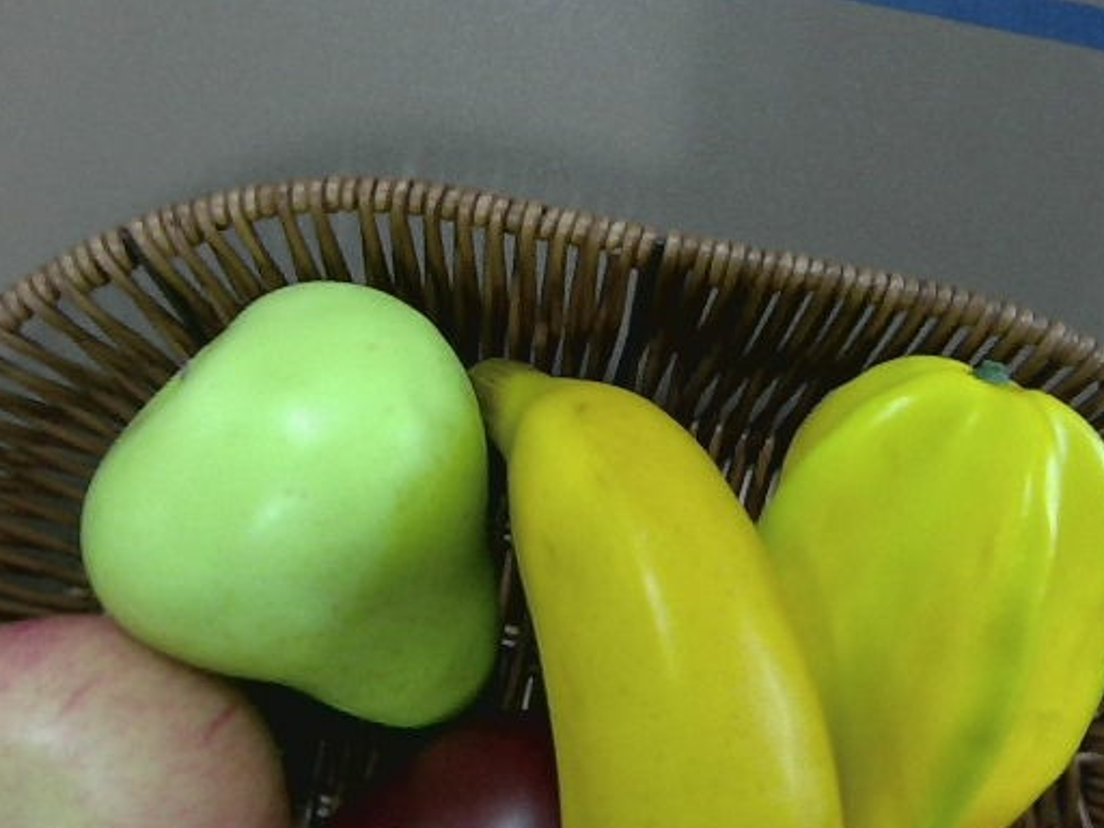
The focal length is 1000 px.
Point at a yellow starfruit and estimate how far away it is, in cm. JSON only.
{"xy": [960, 583], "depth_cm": 15.3}
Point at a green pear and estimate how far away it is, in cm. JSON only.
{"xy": [298, 497], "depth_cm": 15.9}
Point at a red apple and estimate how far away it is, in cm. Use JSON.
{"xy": [42, 740], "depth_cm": 15.7}
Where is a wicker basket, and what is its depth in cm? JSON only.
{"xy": [430, 233], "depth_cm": 19.4}
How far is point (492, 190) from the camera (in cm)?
23.4
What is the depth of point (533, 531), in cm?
15.7
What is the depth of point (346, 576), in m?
0.165
